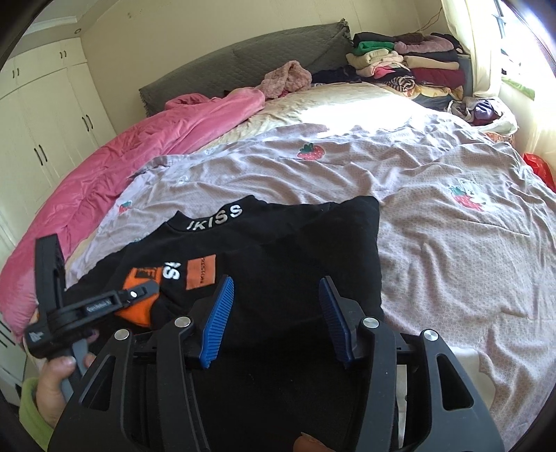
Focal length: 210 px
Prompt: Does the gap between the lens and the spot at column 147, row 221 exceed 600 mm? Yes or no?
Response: No

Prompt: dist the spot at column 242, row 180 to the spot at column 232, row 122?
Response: About 643 mm

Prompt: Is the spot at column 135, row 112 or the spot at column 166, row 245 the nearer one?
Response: The spot at column 166, row 245

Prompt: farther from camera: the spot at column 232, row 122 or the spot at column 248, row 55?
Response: The spot at column 248, row 55

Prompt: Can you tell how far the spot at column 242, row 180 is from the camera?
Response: About 404 mm

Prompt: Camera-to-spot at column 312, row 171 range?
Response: About 363 mm

